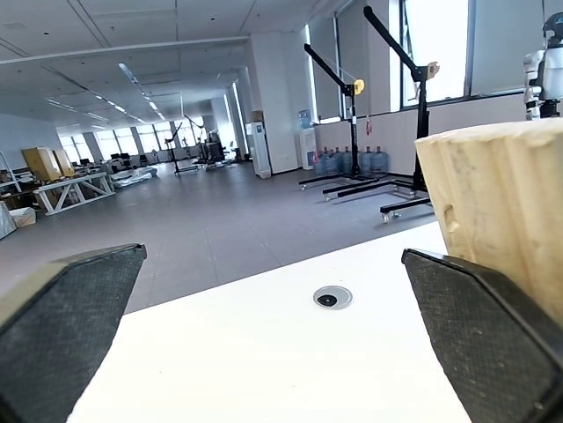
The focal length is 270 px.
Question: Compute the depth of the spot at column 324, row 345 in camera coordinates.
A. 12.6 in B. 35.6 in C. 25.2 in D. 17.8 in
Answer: A.

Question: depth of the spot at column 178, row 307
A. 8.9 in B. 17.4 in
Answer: B.

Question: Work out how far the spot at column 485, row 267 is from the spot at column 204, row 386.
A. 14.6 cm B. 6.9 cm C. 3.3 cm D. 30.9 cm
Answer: D.

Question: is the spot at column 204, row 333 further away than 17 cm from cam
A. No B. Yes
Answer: B.

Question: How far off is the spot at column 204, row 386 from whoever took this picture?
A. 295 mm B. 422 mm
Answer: A.

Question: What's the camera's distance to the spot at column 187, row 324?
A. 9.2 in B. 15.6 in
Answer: B.

